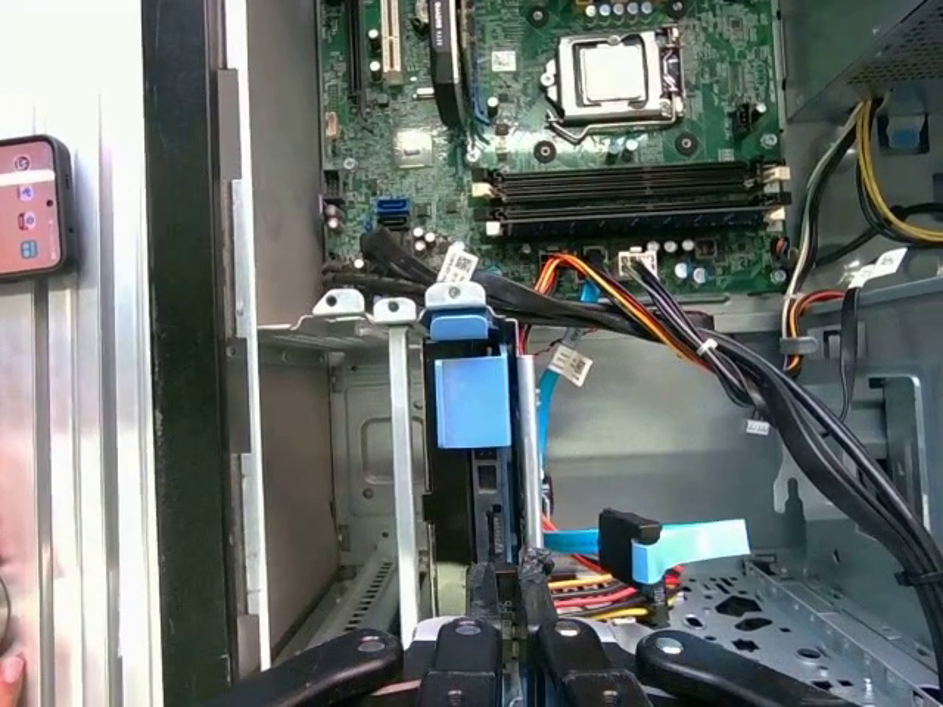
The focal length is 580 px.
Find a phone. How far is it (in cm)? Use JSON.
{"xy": [31, 206], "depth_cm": 32.6}
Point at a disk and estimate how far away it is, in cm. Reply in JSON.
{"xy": [473, 396], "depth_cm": 17.1}
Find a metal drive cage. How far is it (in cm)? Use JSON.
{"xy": [348, 317], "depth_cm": 17.9}
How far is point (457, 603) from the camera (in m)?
0.174
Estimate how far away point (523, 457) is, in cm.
17.9
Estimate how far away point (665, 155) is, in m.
0.309
